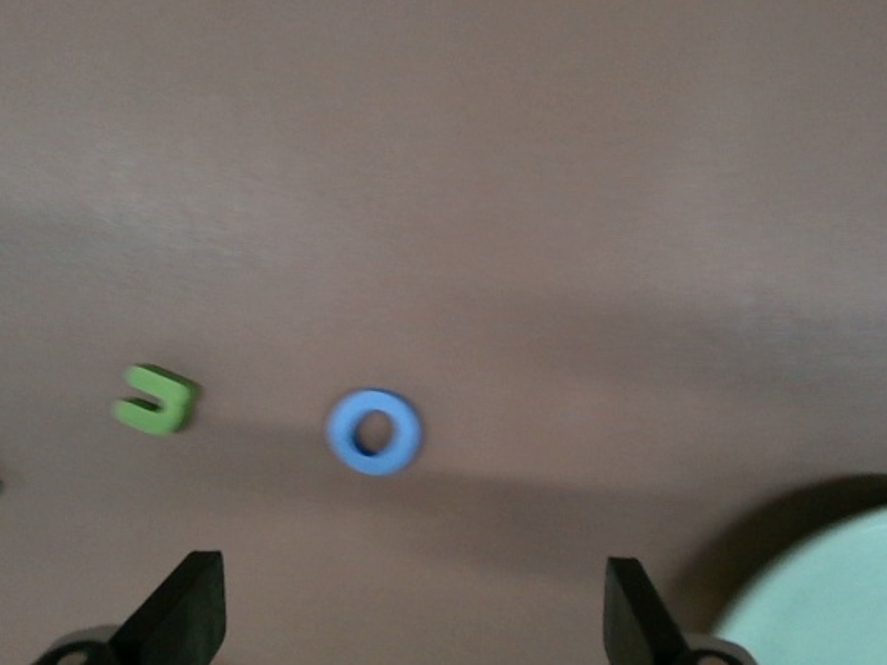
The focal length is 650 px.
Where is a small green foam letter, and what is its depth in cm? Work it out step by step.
Location: (162, 418)
Endpoints: (144, 432), (166, 370)
Apparent span = sqrt((166 - 144)^2 + (432 - 370)^2) = 66 px
Actual span: about 2.5 cm
Distance = focal length * actual span / apparent span = 650 * 2.5 / 66 = 24.6 cm
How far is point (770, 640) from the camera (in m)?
0.253
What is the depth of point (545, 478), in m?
0.255
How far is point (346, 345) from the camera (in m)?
0.250
